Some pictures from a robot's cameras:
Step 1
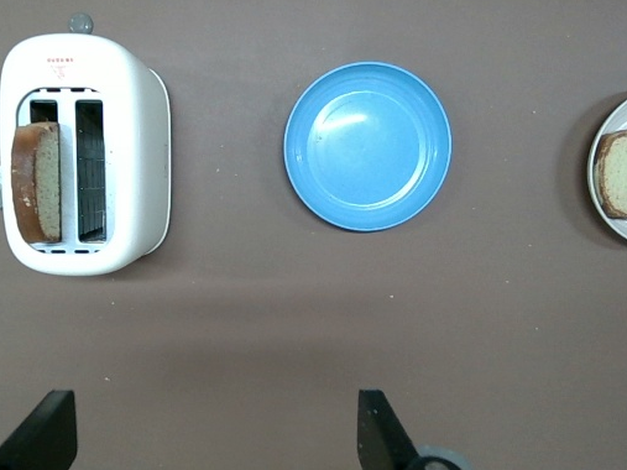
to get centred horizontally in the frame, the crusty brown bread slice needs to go right.
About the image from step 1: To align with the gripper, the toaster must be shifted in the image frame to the right.
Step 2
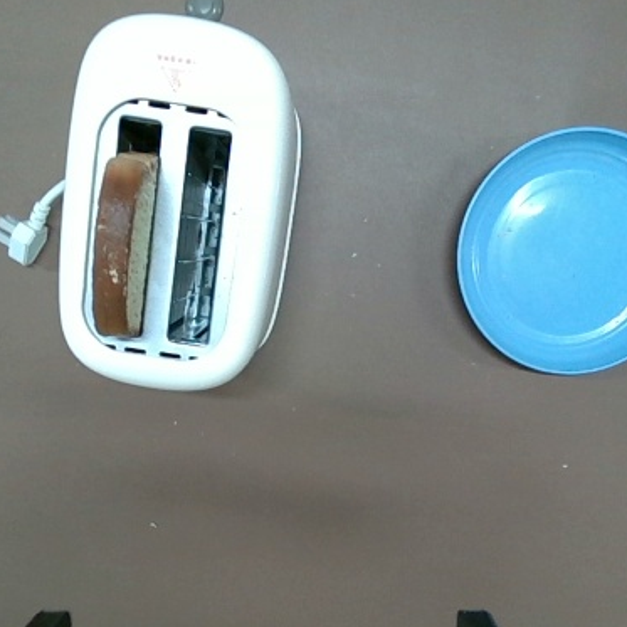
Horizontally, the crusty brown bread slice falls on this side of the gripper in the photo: left
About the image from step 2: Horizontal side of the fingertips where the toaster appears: left
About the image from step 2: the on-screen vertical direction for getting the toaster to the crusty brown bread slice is down
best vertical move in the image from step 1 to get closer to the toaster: up
